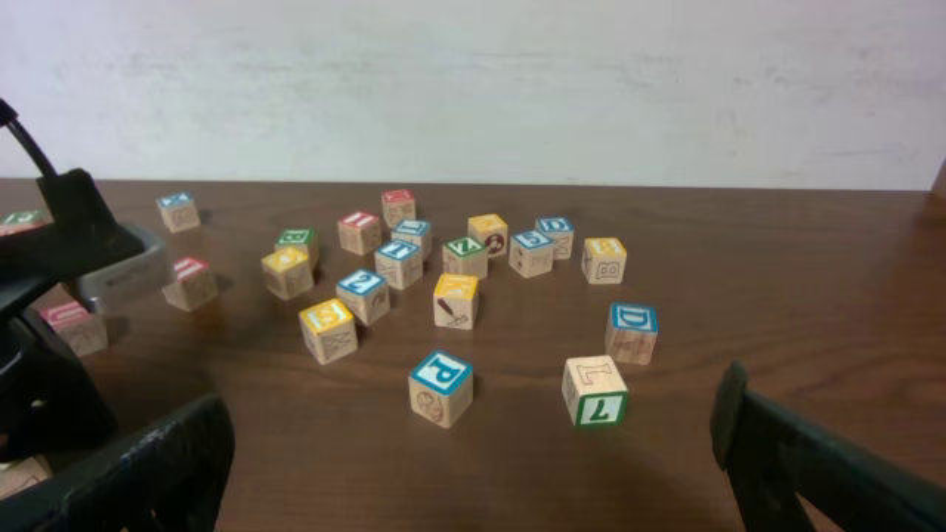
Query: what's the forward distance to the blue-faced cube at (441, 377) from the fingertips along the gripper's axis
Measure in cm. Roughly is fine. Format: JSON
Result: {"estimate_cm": 16}
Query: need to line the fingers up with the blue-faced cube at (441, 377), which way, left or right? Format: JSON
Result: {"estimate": "left"}
